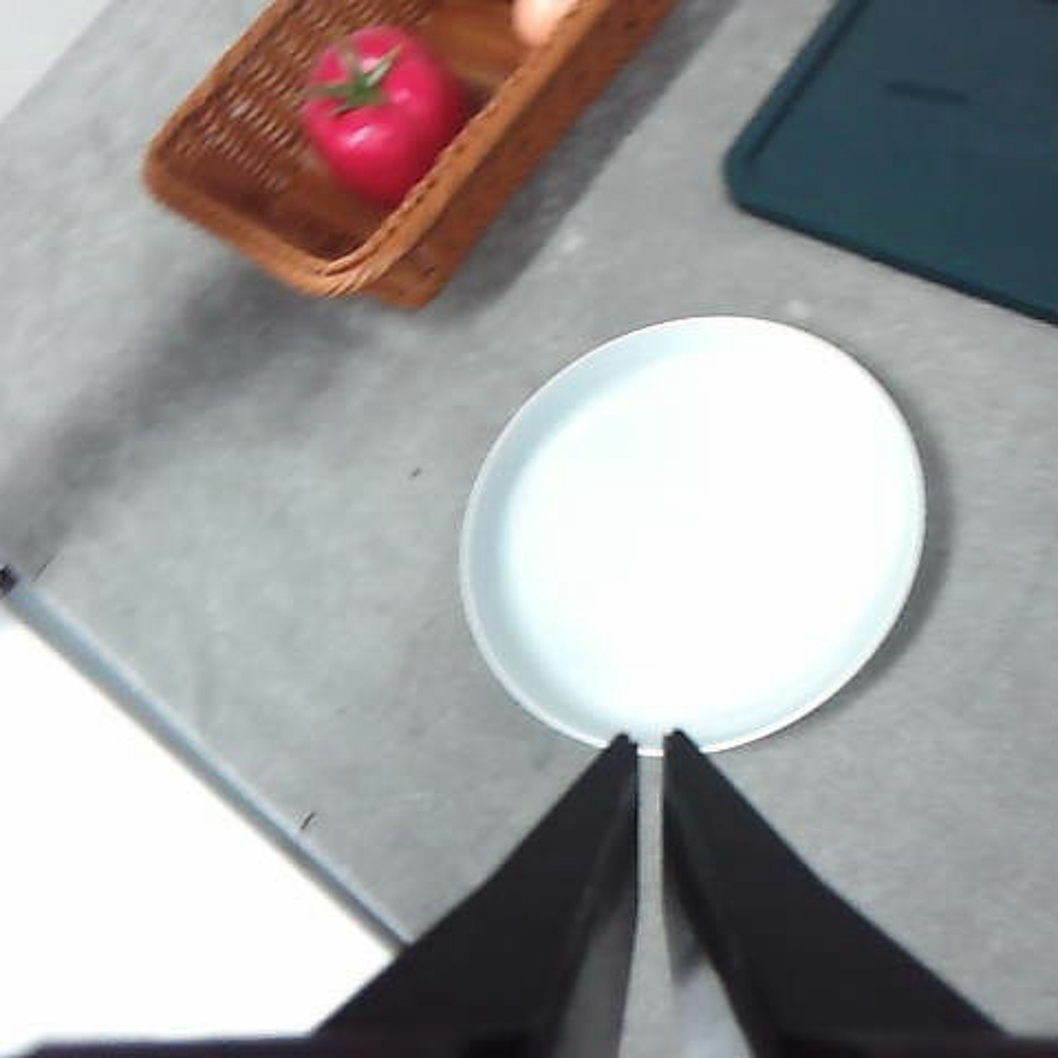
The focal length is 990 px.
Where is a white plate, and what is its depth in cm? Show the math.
Location: (699, 512)
Opposite edges: (463, 535), (922, 535)
Span in the image = 922 - 463 = 459 px
Real span: about 18.5 cm
Depth = focal length * real span / span in the image = 990 * 18.5 / 459 = 39.9 cm
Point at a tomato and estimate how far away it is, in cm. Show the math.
Location: (386, 104)
Opposite edges: (326, 162), (433, 54)
Span in the image = sqrt((433 - 326)^2 + (162 - 54)^2) = 152 px
Real span: about 7.6 cm
Depth = focal length * real span / span in the image = 990 * 7.6 / 152 = 49.5 cm
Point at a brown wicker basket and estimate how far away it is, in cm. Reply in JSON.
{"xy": [228, 159], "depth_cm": 54.1}
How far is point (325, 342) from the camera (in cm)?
51.3
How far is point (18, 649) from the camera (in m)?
0.491
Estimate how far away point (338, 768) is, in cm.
41.1
